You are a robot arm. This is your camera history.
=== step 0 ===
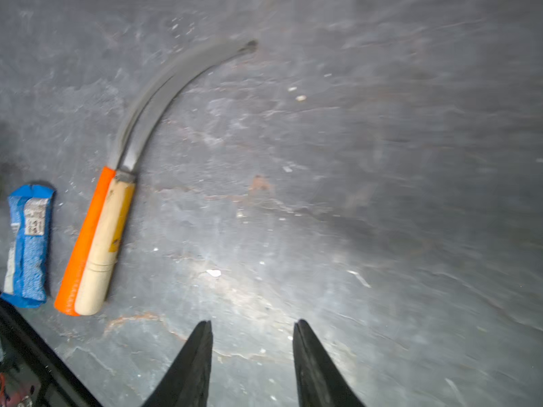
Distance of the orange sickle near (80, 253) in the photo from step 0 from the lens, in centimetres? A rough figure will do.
21 cm.
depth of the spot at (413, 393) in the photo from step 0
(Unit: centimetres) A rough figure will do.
16 cm.
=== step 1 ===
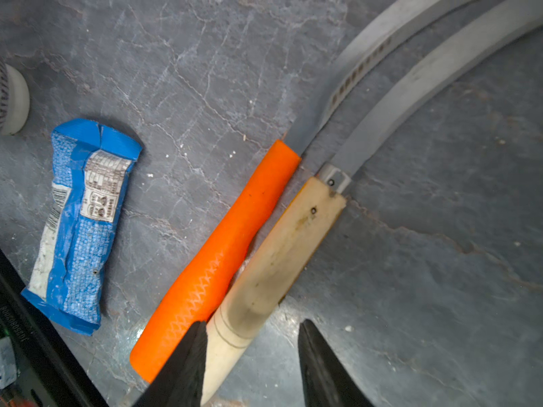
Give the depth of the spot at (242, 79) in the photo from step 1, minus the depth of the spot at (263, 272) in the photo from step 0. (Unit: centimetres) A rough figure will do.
-6 cm.
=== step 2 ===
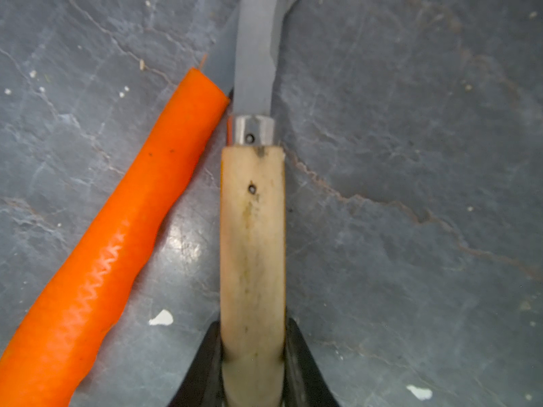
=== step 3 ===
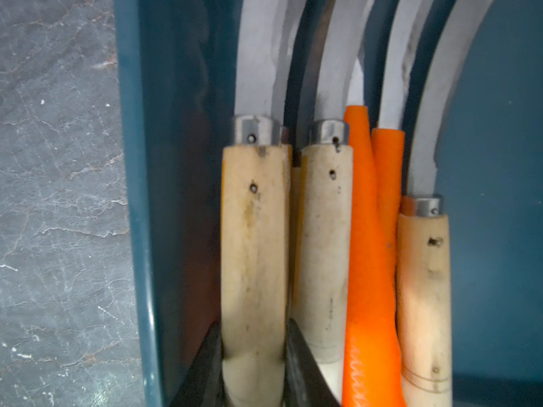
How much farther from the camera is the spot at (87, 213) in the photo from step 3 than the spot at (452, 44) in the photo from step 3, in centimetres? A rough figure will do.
4 cm.
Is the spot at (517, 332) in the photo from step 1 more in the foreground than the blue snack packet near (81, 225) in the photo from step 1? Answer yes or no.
Yes.
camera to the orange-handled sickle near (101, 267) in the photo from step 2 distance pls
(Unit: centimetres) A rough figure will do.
7 cm.
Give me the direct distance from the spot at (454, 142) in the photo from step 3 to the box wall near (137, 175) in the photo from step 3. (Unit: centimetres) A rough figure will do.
15 cm.
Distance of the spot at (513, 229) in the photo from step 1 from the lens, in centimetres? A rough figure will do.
10 cm.
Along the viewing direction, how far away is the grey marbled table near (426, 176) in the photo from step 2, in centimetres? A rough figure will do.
9 cm.
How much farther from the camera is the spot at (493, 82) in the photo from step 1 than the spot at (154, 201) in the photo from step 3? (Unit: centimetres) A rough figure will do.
3 cm.
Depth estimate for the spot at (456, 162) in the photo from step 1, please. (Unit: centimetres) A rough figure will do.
11 cm.
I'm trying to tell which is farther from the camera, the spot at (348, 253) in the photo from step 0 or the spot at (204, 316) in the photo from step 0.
The spot at (204, 316) in the photo from step 0.
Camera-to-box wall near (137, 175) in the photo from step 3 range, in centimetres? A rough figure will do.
7 cm.
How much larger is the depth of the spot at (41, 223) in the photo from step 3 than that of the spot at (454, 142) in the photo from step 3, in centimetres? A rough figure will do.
3 cm.
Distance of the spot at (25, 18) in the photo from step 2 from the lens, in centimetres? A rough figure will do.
7 cm.
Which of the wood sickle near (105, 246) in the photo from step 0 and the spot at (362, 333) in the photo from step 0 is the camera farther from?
The wood sickle near (105, 246) in the photo from step 0.
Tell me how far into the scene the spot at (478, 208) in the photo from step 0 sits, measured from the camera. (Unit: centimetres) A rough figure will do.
15 cm.
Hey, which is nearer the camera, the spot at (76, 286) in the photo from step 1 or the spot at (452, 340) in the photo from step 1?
The spot at (452, 340) in the photo from step 1.
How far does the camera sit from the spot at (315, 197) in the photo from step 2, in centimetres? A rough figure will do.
9 cm.
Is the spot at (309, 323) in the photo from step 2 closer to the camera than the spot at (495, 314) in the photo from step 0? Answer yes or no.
Yes.
